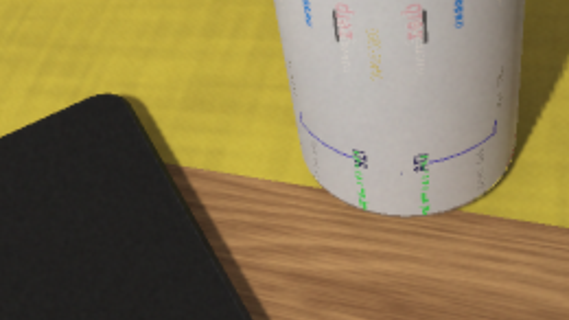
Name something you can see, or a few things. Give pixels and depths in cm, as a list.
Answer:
- phone (90, 312): 21.0 cm

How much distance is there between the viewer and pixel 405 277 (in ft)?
0.712

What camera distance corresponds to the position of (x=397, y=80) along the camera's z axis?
18.7 centimetres

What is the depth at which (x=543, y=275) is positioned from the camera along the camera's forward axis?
214mm

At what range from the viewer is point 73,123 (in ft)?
0.824

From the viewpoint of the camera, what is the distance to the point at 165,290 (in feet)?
0.695
